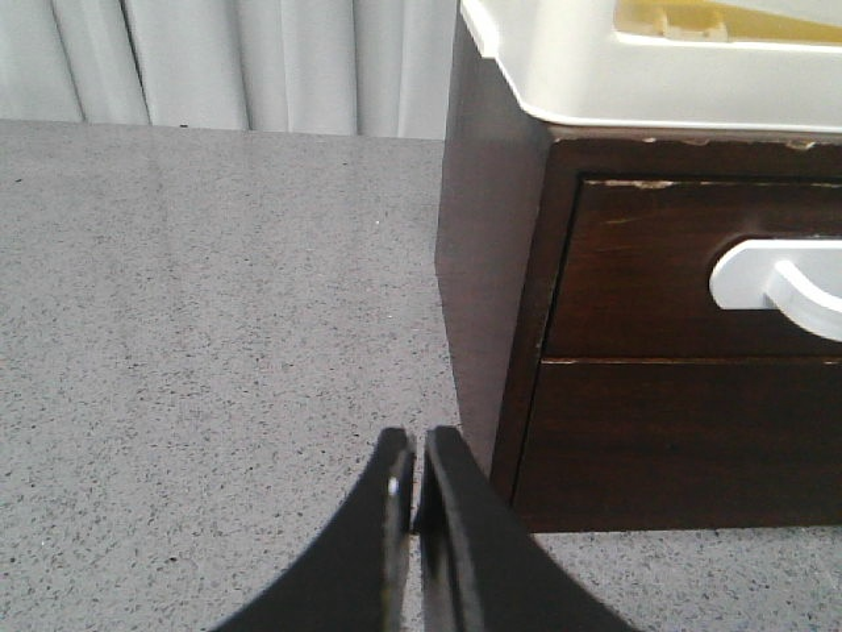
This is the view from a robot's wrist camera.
Which half of the photo, right or left, would you crop off to get rid of the white U-shaped handle?
Right.
Should a stitched panorama frame go on the right or left edge to reveal more space on the side of the gripper opposite the white U-shaped handle?
Left.
